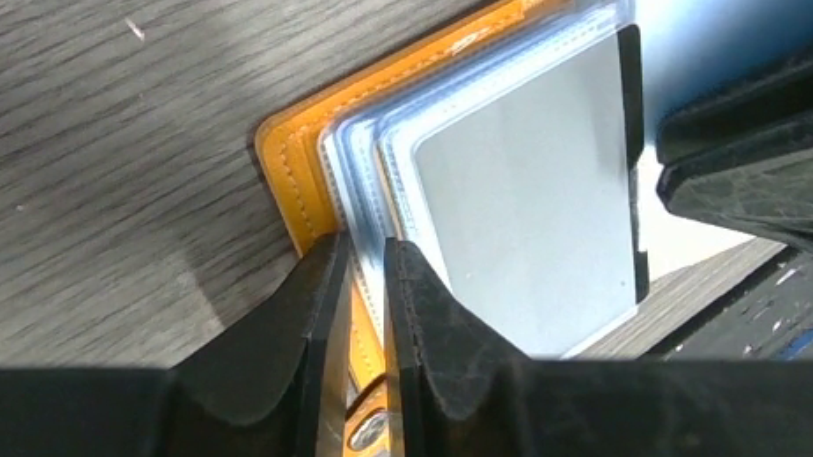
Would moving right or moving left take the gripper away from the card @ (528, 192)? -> Left.
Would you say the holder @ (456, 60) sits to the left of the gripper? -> No.
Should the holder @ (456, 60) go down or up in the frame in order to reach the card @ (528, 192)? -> Down.
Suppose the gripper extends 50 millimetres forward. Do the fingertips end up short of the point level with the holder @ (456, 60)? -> No.
